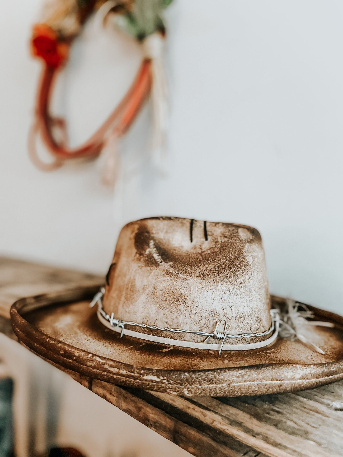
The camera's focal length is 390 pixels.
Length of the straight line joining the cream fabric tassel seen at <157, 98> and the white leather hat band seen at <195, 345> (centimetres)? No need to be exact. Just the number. 44
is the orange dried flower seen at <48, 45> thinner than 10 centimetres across Yes
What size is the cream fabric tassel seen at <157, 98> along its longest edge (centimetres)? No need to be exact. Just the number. 24
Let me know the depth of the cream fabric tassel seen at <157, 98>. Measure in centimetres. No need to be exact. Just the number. 67
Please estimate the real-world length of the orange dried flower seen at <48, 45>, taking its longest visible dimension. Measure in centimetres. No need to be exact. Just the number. 10
